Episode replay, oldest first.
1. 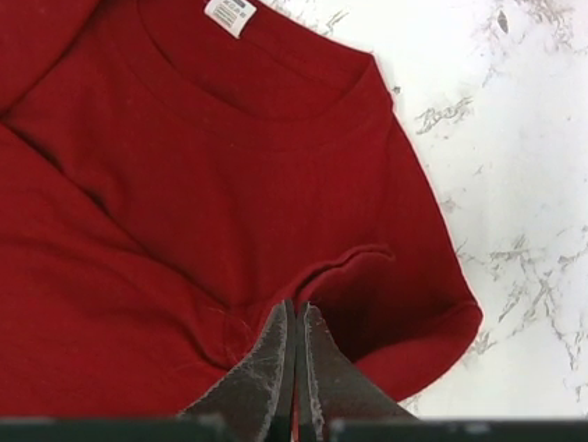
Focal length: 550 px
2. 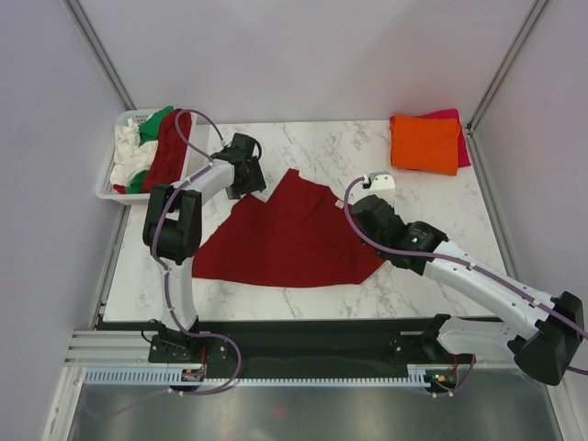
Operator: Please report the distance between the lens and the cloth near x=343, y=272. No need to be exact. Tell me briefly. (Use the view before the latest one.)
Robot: Maybe 32 centimetres.
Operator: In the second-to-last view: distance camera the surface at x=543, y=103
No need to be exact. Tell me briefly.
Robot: Around 33 centimetres.
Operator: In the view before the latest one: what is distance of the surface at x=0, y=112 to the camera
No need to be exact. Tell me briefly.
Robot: Around 32 centimetres.
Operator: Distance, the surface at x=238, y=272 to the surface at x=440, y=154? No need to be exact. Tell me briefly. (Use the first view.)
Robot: It comes to 14 centimetres.
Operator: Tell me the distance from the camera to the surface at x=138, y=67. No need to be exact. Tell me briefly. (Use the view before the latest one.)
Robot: The depth is 32 centimetres.
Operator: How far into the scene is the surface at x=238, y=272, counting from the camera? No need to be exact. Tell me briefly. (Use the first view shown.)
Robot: 31 centimetres.
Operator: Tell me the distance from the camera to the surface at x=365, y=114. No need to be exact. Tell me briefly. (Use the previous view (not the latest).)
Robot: Estimated at 32 centimetres.
